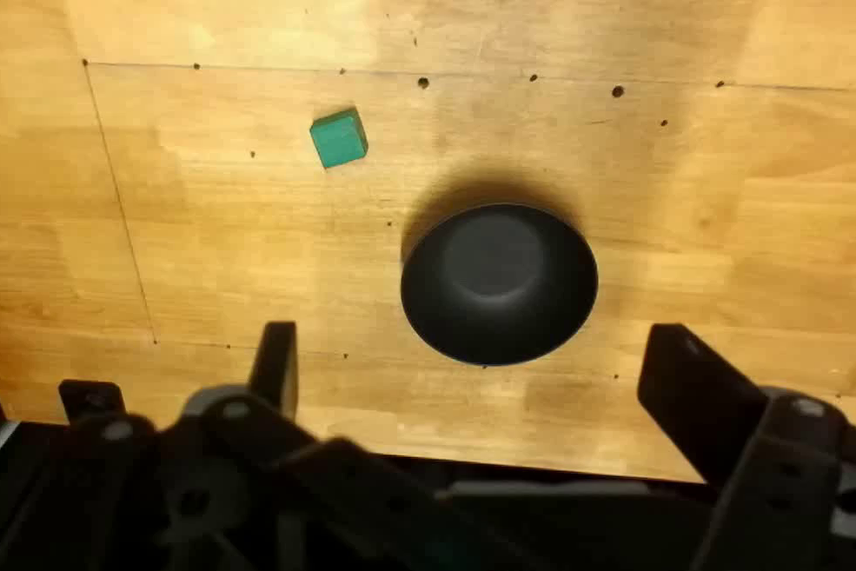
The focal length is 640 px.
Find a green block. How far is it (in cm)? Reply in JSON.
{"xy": [340, 139], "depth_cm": 44.8}
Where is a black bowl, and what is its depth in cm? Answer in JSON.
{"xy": [500, 287], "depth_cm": 51.8}
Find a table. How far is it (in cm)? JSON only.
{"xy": [755, 217], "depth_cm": 46.7}
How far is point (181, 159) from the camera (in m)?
0.492
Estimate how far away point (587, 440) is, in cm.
60.9
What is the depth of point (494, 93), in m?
0.438
